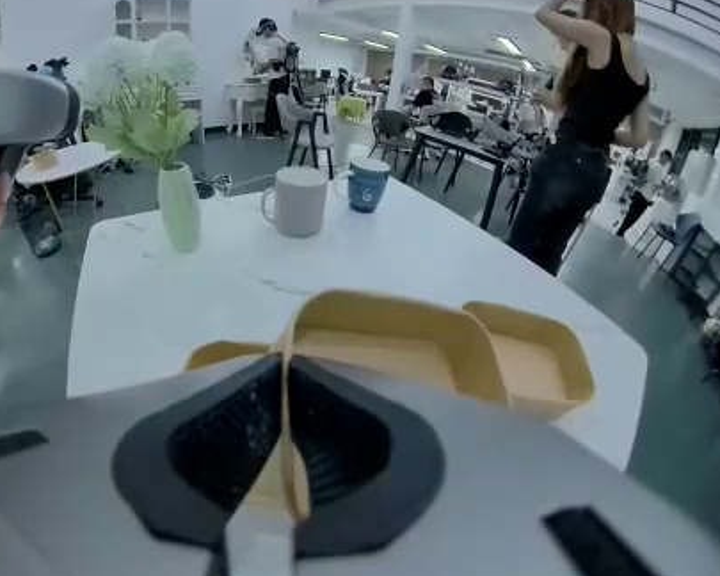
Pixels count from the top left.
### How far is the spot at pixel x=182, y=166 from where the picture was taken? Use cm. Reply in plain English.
The estimated depth of the spot at pixel x=182, y=166 from the camera is 26.1 centimetres.

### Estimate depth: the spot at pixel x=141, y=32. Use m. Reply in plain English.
Relative to the camera, the spot at pixel x=141, y=32 sits at a depth of 1.383 metres.

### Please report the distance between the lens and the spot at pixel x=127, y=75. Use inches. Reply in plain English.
In this image, the depth of the spot at pixel x=127, y=75 is roughly 5.2 inches.

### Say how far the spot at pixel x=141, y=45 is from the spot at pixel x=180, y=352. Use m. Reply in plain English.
The Euclidean distance from the spot at pixel x=141, y=45 to the spot at pixel x=180, y=352 measures 0.313 metres.

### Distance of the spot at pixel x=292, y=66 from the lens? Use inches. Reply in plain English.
From where the picture was taken, the spot at pixel x=292, y=66 is about 98.6 inches away.

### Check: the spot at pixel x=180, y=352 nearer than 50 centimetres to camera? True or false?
true

